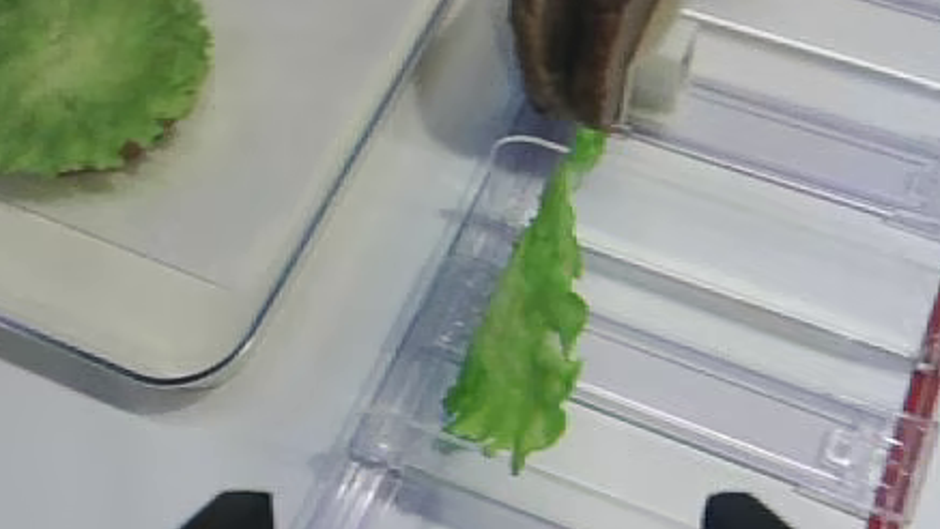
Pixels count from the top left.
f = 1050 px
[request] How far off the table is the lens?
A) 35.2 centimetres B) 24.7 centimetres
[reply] A
